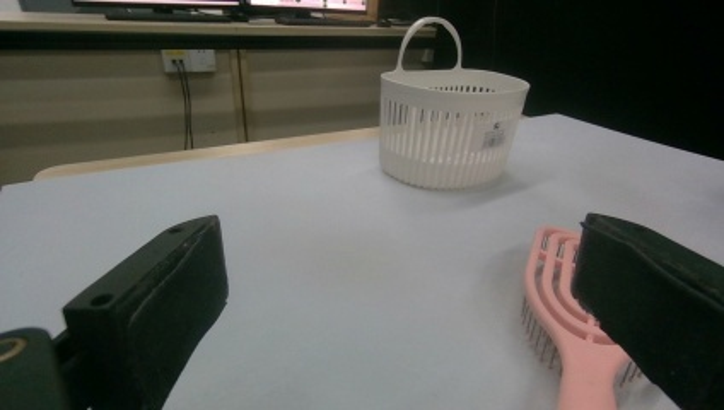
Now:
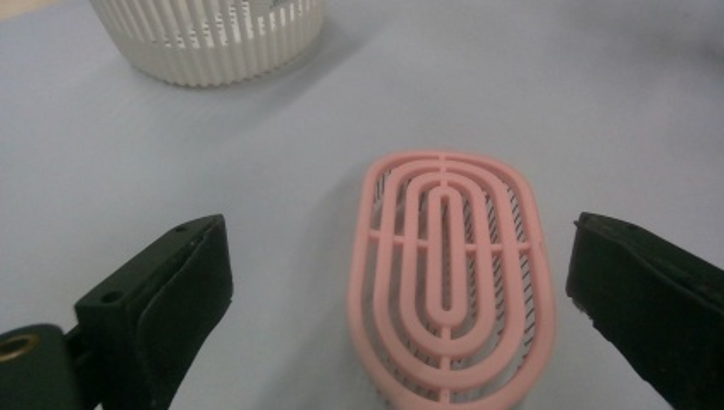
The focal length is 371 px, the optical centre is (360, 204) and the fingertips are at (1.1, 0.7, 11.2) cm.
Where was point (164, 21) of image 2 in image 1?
[414, 145]
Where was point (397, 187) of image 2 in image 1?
[557, 241]
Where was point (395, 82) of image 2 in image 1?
[554, 209]
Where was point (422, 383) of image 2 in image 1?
[575, 329]
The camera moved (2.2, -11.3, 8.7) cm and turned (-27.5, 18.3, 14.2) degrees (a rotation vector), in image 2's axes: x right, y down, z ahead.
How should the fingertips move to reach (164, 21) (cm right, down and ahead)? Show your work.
In image 1: (414, 145)
Lens distortion: small
Corrected for the turn = (414, 145) rotated by (27.5, -18.3, -14.2) degrees = (245, -72)
Shift in y = -72 - 21 = -93 px
Pixels from centre = -72 - 204 = -276 px
Depth = (focal length × move down - pixels from centre × move ahead) / shift = (371 × (-11.3) - (-276) × 8.7) / (-93) = (-4192.3 - (-2401.2)) / (-93) = -1791.1 / (-93) = 19.3 cm
Right of the camera = (x - centre x) × depth / focal length = (164 - 360) × 19.3 / 371 = -10.2 cm
Down from the camera = (y - centre y) × depth / focal length = (21 - 204) × 19.3 / 371 = -9.5 cm
From the fingertips = (right, down, depth) - fingertips = (-10.2, -9.5, 19.3) - (1.1, 0.7, 11.2) = (-11.3, -10.2, 8.1) cm
If I closed now, would that point be between the fingertips? no
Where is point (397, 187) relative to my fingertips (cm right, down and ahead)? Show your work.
In image 1: (557, 241)
Lens distortion: small
Corrected for the turn = (557, 241) rotated by (27.5, -18.3, -14.2) degrees = (414, 26)
Shift in y = 26 - 187 = -161 px
Pixels from centre = 26 - 204 = -178 px
Depth = (focal length × move down - pixels from centre × move ahead) / shift = (371 × (-11.3) - (-178) × 8.7) / (-161) = (-4192.3 - (-1548.6)) / (-161) = -2643.7 / (-161) = 16.4 cm
Right of the camera = (x - centre x) × depth / focal length = (397 - 360) × 16.4 / 371 = 1.6 cm
Down from the camera = (y - centre y) × depth / focal length = (187 - 204) × 16.4 / 371 = -0.8 cm
From the fingertips = (right, down, depth) - fingertips = (1.6, -0.8, 16.4) - (1.1, 0.7, 11.2) = (0.5, -1.5, 5.2) cm
If I closed now, would that point be between the fingertips? no
